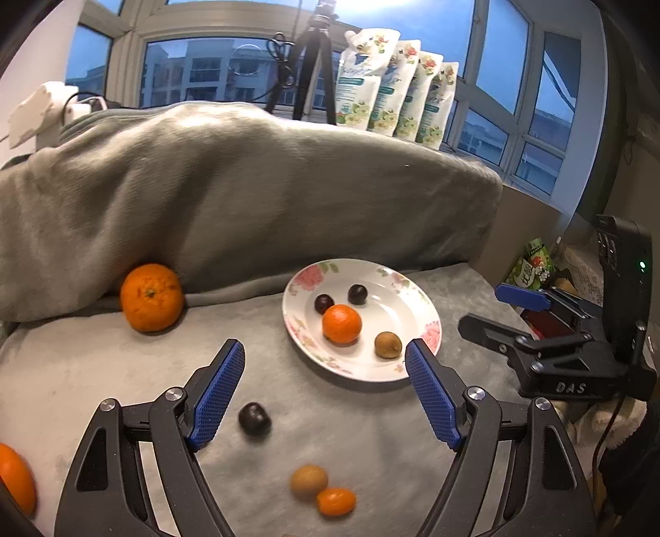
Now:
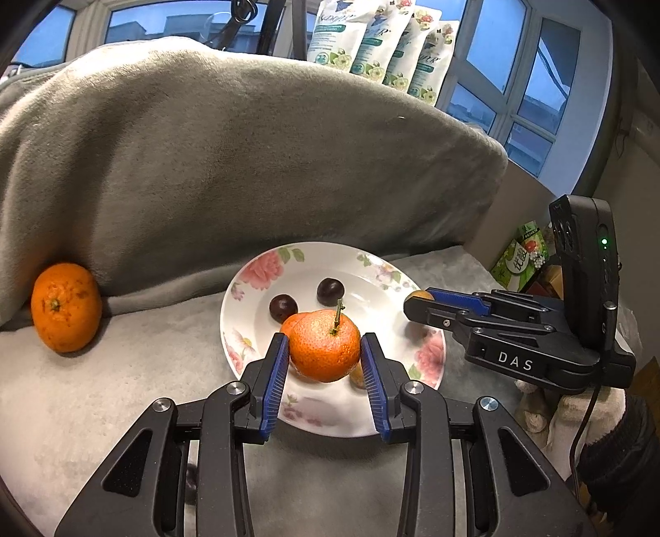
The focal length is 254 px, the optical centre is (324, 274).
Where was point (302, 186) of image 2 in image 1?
[338, 218]
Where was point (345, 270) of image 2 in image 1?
[368, 280]
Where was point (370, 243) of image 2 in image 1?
[388, 260]
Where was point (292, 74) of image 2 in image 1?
[330, 141]
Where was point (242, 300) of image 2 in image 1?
[296, 296]
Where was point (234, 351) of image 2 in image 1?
[294, 328]
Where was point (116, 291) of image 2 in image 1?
[193, 290]
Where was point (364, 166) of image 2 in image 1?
[380, 203]
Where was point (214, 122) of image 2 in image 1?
[282, 175]
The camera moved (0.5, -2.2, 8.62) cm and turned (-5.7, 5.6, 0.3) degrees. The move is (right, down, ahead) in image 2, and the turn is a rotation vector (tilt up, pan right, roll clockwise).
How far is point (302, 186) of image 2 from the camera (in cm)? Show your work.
Match in image 1: (338, 218)
Lens distortion: small
Without the rotation = (338, 218) rotated by (5.7, -5.6, -0.3) degrees = (313, 191)
Parallax in x = 313 - 302 = 11 px
Pixels from centre = 313 - 324 = -11 px
Depth = (focal length * move right - pixels from centre * move ahead) / parallax = (254 * 0.5 - (-11) * 8.62) / 11 = (127 - (-94.82)) / 11 = 221.82 / 11 = 20.2 cm
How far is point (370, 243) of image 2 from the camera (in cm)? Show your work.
Match in image 1: (388, 260)
Lens distortion: small
Without the rotation = (388, 260) rotated by (5.7, -5.6, -0.3) degrees = (363, 235)
Parallax in y = 235 - 243 = -8 px, too small to triangulate
Estimated depth ~ 28.8 cm
